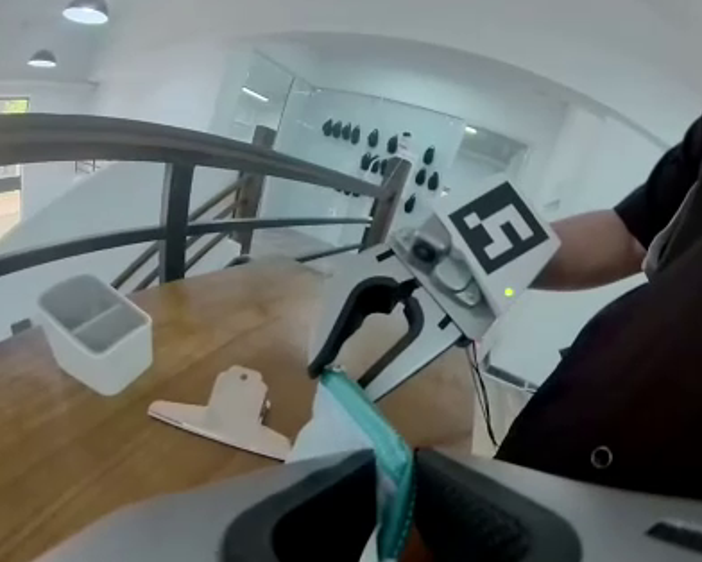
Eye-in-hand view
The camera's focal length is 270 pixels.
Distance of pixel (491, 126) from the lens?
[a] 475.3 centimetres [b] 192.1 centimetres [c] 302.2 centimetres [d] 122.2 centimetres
[c]
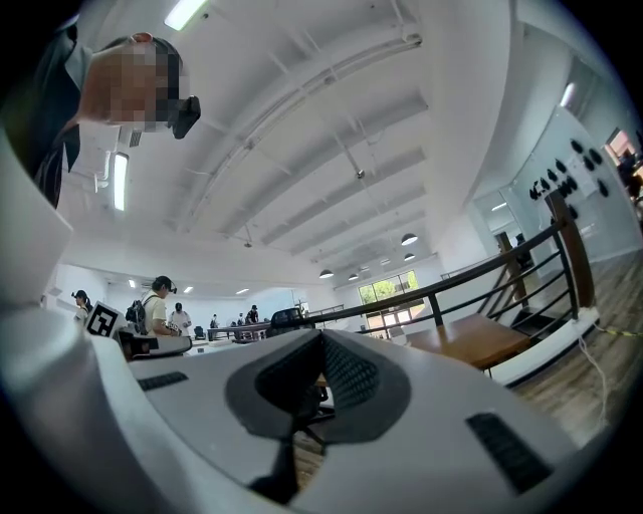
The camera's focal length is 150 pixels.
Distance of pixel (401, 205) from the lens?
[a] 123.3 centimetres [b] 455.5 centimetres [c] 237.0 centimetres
[b]
